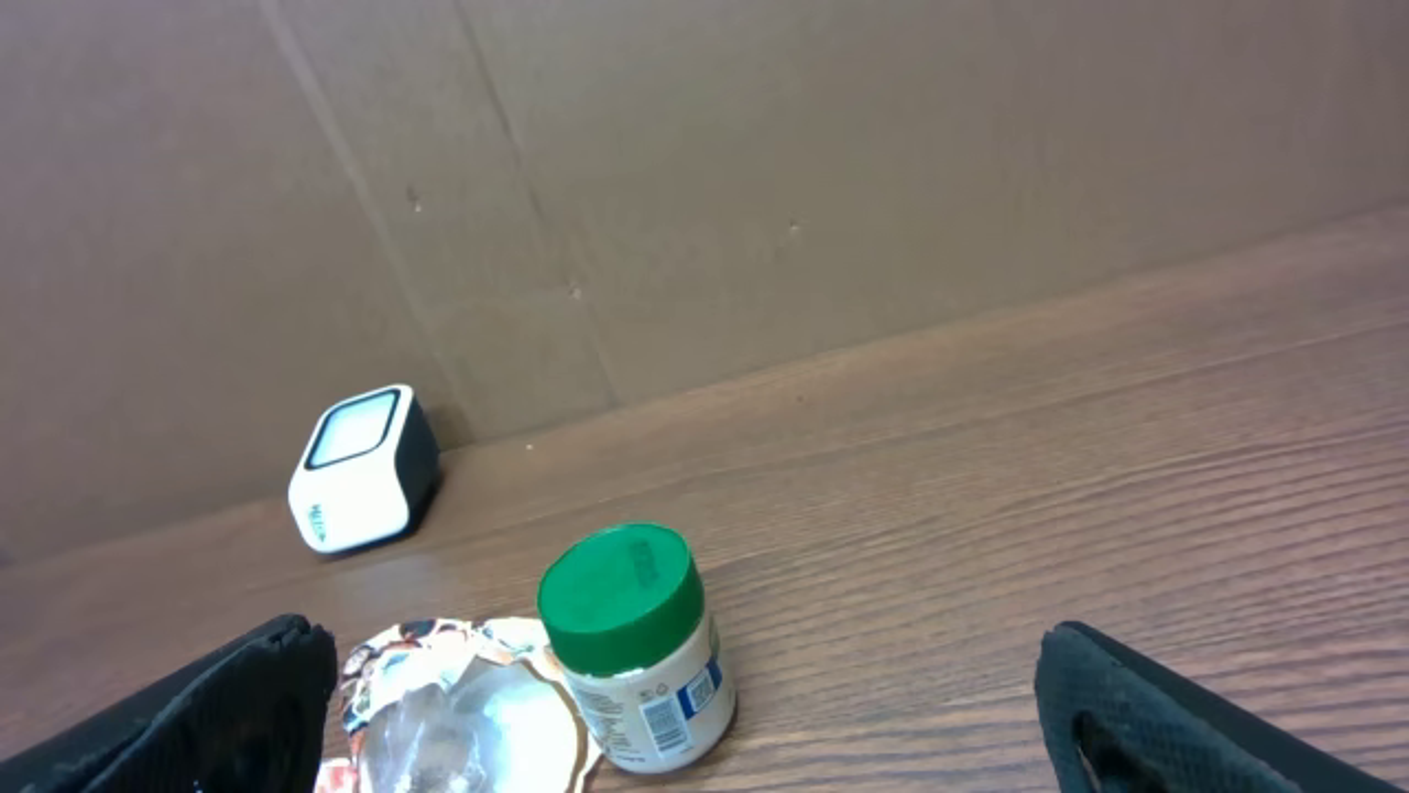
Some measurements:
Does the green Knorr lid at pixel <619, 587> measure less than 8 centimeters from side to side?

yes

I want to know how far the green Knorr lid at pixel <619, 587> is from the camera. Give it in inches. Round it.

11 inches

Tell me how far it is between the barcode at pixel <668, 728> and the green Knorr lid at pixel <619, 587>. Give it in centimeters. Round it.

6 centimeters

